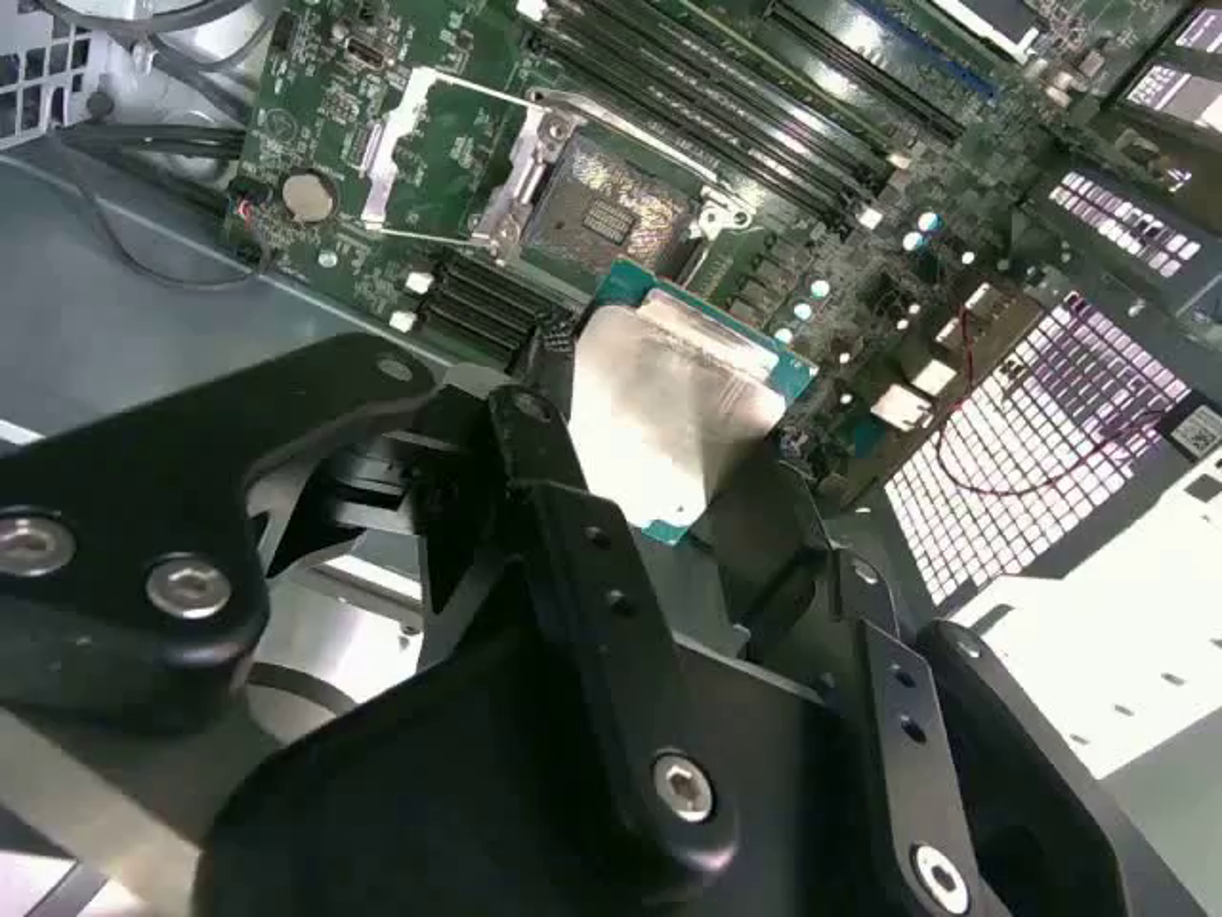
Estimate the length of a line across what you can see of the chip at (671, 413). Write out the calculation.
True size ≈ 3.9 cm
Endpoints: (573, 352), (738, 455)
Size in the image = √((738 - 573)² + (455 - 352)²) = 195 px
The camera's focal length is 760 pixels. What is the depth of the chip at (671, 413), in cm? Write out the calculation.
Depth = focal length · true size / size in the image = 760 · 3.9 / 195 = 15.2 cm
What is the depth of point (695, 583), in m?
0.325
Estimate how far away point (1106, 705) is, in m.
0.524
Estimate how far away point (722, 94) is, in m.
0.285
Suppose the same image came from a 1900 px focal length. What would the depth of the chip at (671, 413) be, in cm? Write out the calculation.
Depth = focal length · true size / size in the image = 1900 · 3.9 / 195 = 38.0 cm
